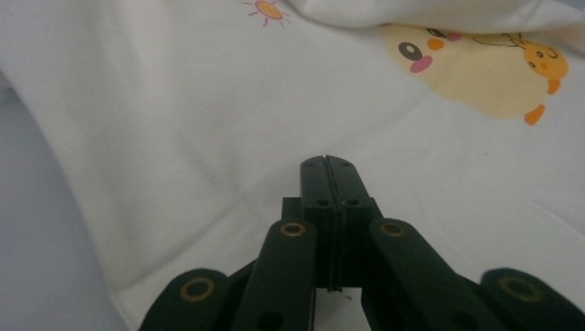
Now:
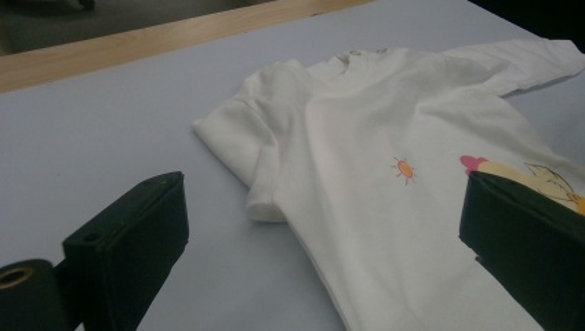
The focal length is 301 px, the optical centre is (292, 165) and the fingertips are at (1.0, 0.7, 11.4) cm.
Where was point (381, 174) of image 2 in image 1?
[223, 9]
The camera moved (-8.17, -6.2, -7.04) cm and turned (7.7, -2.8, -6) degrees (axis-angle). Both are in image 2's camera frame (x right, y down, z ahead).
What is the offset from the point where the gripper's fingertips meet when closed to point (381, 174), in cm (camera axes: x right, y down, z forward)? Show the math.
Same point in image 1: (223, 9)
Lens distortion: small
With the camera's turn undone = (223, 9) rotated by (-7.7, 2.8, 6) degrees = (255, 53)
Disparity in x = 255 − 381 = -126 px
Pixels from centre = 255 − 292 = -37 px
Depth = (focal length × move right − pixels from centre × move ahead) ÷ disparity = (301 × (-8.17) − (-37) × (-7.04)) ÷ (-126) = (-2459.17 − 260.48) ÷ (-126) = -2719.65 ÷ (-126) = 21.6 cm
Right of the camera = (x − centre x) × depth ÷ focal length = (381 − 292) × 21.6 ÷ 301 = 6.4 cm
Down from the camera = (y − centre y) × depth ÷ focal length = (174 − 165) × 21.6 ÷ 301 = 0.6 cm
Offset = (right, down, depth) − fingertips = (6.4, 0.6, 21.6) − (1.0, 0.7, 11.4) = (5.4, -0.1, 10.2) cm
If I closed now, would that point be between the fingertips? no
